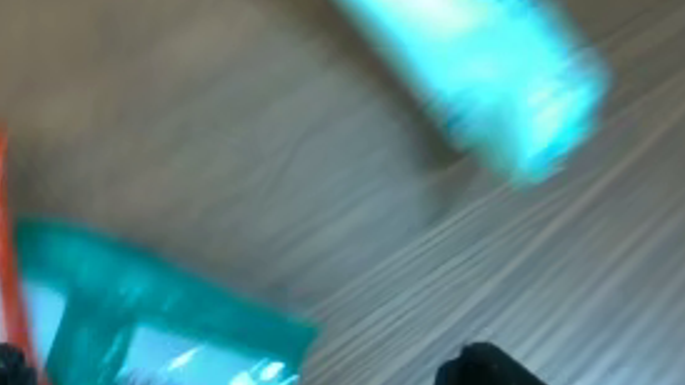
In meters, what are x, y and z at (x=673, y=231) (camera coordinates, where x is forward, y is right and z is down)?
(0.365, 0.139, 0.015)

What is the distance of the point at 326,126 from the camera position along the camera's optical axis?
28.8 cm

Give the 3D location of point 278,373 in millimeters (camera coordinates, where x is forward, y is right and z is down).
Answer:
(245, -19, 53)

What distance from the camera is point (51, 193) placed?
0.234 metres

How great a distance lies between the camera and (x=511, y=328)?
1.013 ft

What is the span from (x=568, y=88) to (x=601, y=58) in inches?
3.32

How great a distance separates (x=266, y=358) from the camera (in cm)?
24.4

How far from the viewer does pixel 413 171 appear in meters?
0.303

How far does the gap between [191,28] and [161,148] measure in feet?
0.146

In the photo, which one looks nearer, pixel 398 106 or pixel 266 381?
pixel 266 381

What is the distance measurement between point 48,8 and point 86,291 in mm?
91

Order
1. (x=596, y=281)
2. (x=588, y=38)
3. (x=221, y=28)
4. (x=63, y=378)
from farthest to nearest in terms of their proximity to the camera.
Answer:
(x=588, y=38), (x=596, y=281), (x=221, y=28), (x=63, y=378)

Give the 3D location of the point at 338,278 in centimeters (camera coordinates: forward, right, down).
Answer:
(27.7, -0.2, 2.8)

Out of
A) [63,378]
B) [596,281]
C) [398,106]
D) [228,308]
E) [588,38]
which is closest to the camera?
[63,378]

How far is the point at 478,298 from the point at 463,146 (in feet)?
0.186

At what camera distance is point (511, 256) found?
0.317 m

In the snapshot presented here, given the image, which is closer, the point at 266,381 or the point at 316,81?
the point at 266,381

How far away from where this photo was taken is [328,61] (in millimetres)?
295

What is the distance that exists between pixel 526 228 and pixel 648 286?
6.4 cm

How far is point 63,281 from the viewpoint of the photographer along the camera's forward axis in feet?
0.716

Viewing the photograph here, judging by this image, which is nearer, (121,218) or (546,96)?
(121,218)

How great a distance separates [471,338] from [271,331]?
0.085 m

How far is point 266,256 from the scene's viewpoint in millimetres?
266
